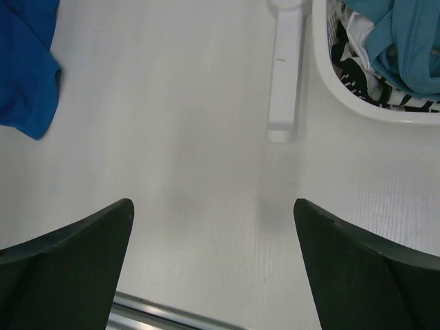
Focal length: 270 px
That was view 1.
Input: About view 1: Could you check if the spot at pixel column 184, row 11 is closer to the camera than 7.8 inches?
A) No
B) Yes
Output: A
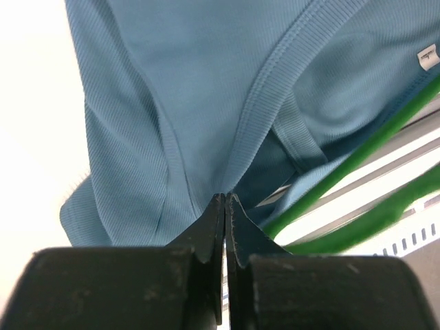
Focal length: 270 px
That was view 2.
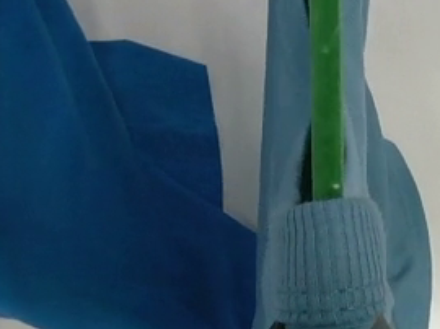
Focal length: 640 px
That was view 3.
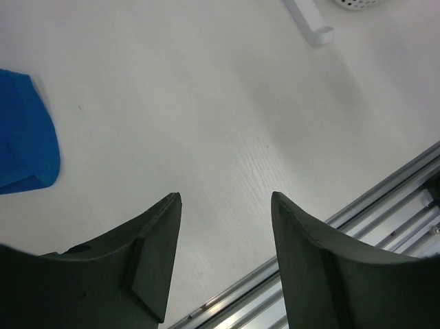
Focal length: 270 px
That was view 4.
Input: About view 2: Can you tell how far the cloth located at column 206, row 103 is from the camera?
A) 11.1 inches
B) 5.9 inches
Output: B
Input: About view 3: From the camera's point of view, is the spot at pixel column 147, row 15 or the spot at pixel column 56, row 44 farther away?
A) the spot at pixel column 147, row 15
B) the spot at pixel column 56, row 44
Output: A
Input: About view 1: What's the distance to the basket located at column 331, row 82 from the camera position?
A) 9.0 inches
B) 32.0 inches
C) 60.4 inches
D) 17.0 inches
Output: A
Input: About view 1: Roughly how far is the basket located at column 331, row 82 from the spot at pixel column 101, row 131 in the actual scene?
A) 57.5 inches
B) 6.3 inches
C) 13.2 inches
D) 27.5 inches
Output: C
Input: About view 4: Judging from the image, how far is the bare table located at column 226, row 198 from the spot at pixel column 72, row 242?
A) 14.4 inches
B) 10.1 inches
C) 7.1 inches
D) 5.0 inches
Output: C
